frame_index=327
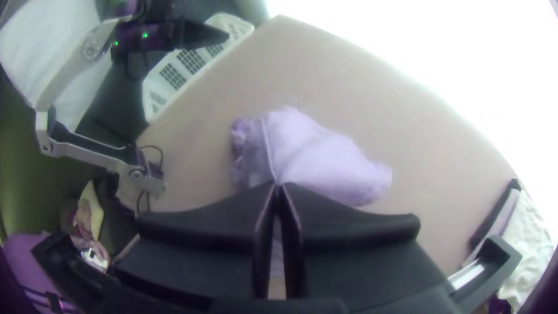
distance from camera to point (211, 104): 560 mm
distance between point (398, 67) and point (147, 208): 784 mm
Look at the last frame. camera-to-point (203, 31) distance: 277 mm
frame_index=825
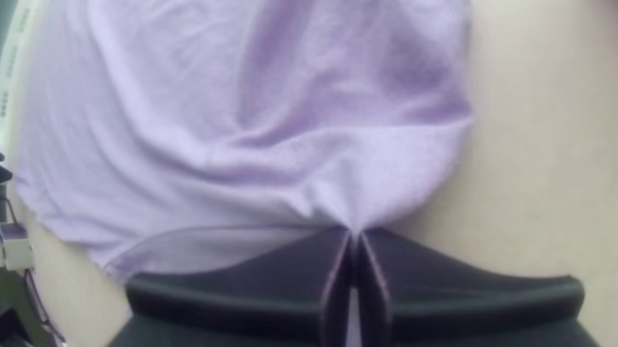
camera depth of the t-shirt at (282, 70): 143 mm
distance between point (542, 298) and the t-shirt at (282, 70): 135 mm
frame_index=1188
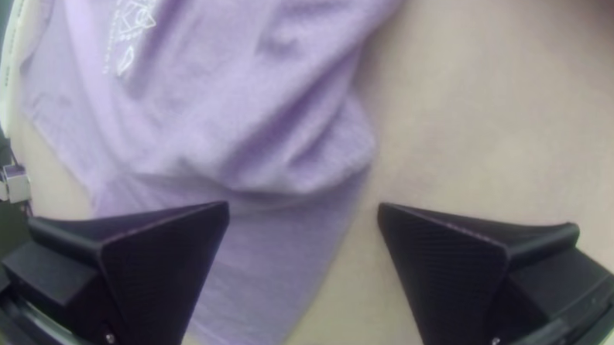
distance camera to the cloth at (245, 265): 146 mm
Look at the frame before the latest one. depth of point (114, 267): 215 mm
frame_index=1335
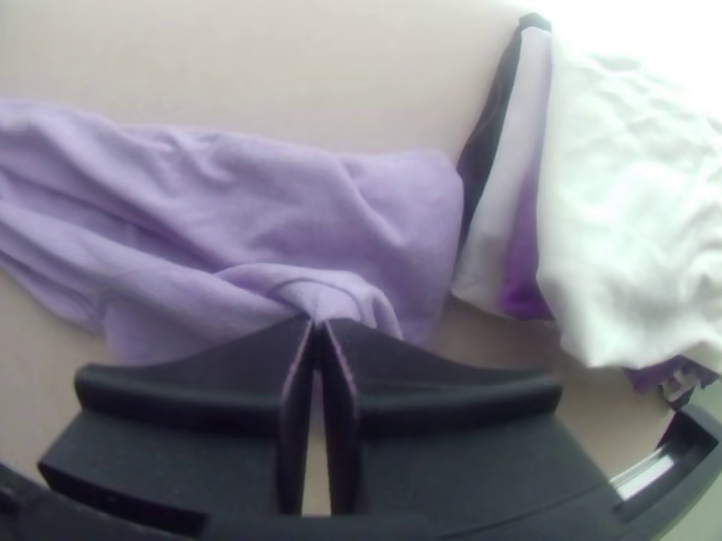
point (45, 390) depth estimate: 212 mm
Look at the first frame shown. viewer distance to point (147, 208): 472 mm
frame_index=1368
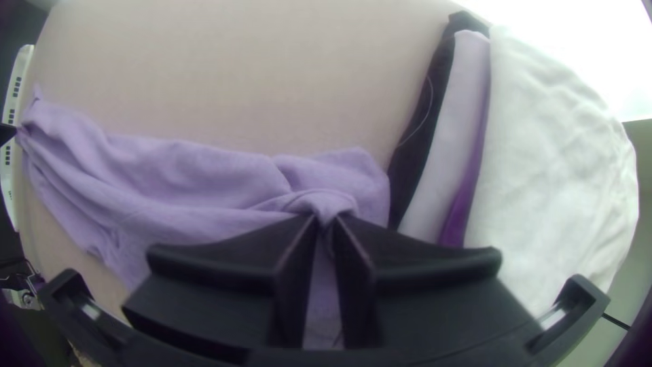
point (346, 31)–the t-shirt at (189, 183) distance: 153 mm
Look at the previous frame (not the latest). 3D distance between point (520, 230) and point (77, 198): 278 mm
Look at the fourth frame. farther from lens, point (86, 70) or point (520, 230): point (86, 70)
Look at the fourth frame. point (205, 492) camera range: 31 mm
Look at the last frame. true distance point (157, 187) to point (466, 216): 187 mm
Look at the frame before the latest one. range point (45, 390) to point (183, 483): 346 mm
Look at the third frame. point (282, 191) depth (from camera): 112 mm
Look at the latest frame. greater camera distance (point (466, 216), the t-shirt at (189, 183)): the t-shirt at (189, 183)
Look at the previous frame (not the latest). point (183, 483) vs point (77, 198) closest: point (183, 483)
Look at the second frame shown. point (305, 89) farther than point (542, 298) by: 103 mm
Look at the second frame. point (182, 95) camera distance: 176 mm
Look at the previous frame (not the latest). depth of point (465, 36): 200 mm
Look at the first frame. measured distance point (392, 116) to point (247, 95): 360 mm
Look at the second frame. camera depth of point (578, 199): 96 mm
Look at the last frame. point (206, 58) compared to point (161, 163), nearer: point (161, 163)
